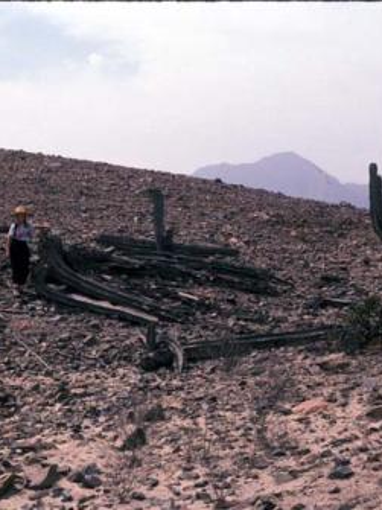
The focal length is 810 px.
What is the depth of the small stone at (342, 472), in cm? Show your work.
Edge pixels: (329, 473), (353, 473)
True size ≈ 16.5 cm
Size in the image = 353 − 329 = 24 px
Depth = focal length × true size / size in the image = 810 × 16.5 / 24 = 556.9 cm
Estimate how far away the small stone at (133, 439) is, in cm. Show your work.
Edge pixels: (120, 449), (145, 431)
True size ≈ 24.8 cm
Size in the image = √((145 − 120)² + (449 − 431)²) = 31 px
Depth = focal length × true size / size in the image = 810 × 24.8 / 31 = 648.0 cm
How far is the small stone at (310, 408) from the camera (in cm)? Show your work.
Edge pixels: (291, 411), (327, 401)
True size ≈ 31.5 cm
Size in the image = √((327 − 291)² + (411 − 401)²) = 37 px
Depth = focal length × true size / size in the image = 810 × 31.5 / 37 = 689.6 cm
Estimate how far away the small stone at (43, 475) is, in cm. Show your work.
Edge pixels: (26, 483), (60, 472)
True size ≈ 25.5 cm
Size in the image = √((60 − 26)² + (483 − 472)²) = 36 px
Depth = focal length × true size / size in the image = 810 × 25.5 / 36 = 573.8 cm
